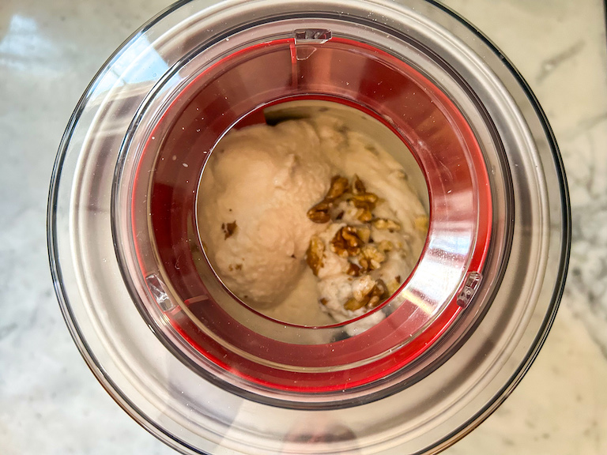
Q: What's the z-distance of the circular opening in lid @ <267, 337> from the camera?
A. 45.8 centimeters
B. 86.1 centimeters
C. 24.4 centimeters
D. 161.8 centimeters
A: C
Q: What's the z-distance of the chopped walnut @ <315, 253> from the camera?
A. 36.5 centimeters
B. 25.8 centimeters
A: B
Q: What's the z-distance of the walnut piece @ <367, 295> from the camera?
A. 13.9 centimeters
B. 25.2 centimeters
A: B
Q: What's the z-distance of pixel <580, 211> from the camera?
A. 91.3 centimeters
B. 26.9 centimeters
C. 49.5 centimeters
A: B
Q: What's the z-distance of pixel <448, 22> from the camera?
A. 12.9 centimeters
B. 22.9 centimeters
A: B
Q: What's the z-distance of pixel <426, 185> from the camera?
A. 13.0 centimeters
B. 49.4 centimeters
C. 25.4 centimeters
D. 6.7 centimeters
A: C
